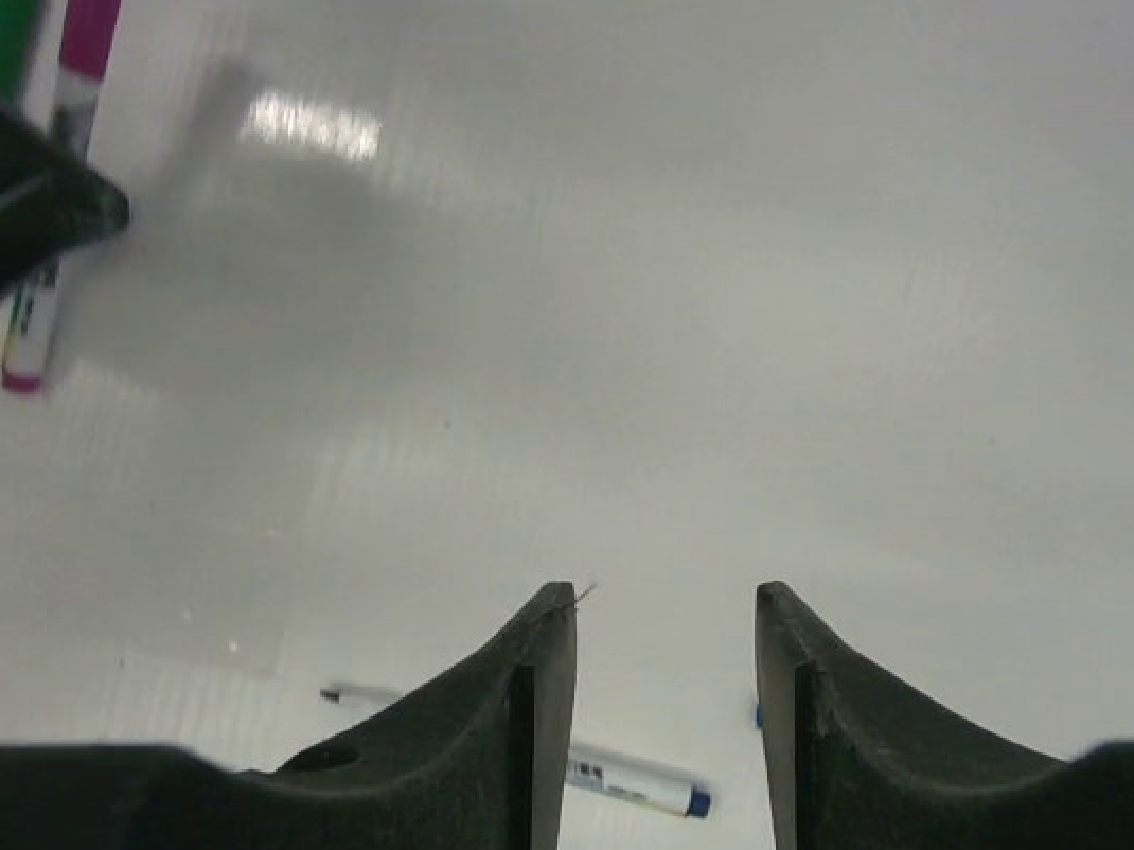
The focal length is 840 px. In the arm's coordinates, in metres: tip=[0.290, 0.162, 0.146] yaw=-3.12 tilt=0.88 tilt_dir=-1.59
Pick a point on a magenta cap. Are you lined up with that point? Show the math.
Magenta cap: pixel (94, 34)
Spot straight below the gripper: (647, 552)
Error right in the image ~ -0.161 m
Error up in the image ~ 0.154 m
Image right, in the arm's axes = (cos(yaw), sin(yaw)) = (cos(-3.12), sin(-3.12)) = (-1.000, -0.022)
Image up, in the arm's axes = (-sin(yaw), cos(yaw)) = (0.022, -1.000)
Move = error right * image right + error up * image up = -0.161 * (-1.000, -0.022) + 0.154 * (0.022, -1.000) = (0.164, -0.150) m
Target = tip + move = (0.290, 0.162) + (0.164, -0.150) = (0.454, 0.012) m
Length of the move = sqrt(0.164**2 + (-0.150)**2) = 0.222 m
Lined up (within 0.02 m)? 0.222 >= 0.02, so no
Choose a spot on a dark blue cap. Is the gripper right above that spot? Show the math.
Dark blue cap: pixel (702, 802)
Spot straight below the gripper: (647, 552)
Error right in the image ~ 0.019 m
Error up in the image ~ -0.087 m
Image right, in the arm's axes = (cos(yaw), sin(yaw)) = (cos(-3.12), sin(-3.12)) = (-1.000, -0.022)
Image up, in the arm's axes = (-sin(yaw), cos(yaw)) = (0.022, -1.000)
Move = error right * image right + error up * image up = 0.019 * (-1.000, -0.022) + (-0.087) * (0.022, -1.000) = (-0.021, 0.087) m
Target = tip + move = (0.290, 0.162) + (-0.021, 0.087) = (0.269, 0.249) m
Length of the move = sqrt((-0.021)**2 + 0.087**2) = 0.089 m
Lined up (within 0.02 m)? 0.089 >= 0.02, so no
